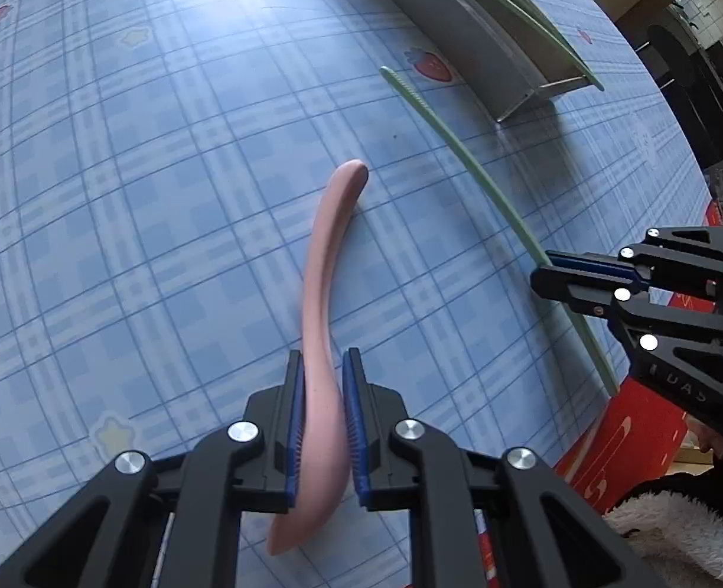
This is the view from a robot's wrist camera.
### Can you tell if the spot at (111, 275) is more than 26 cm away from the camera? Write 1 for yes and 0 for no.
0

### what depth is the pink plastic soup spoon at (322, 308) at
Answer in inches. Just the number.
5.2

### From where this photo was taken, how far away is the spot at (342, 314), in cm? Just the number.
14.2

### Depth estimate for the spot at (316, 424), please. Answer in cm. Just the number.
10.6

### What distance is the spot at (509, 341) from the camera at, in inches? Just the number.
6.6

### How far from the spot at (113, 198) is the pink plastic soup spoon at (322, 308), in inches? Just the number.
3.8

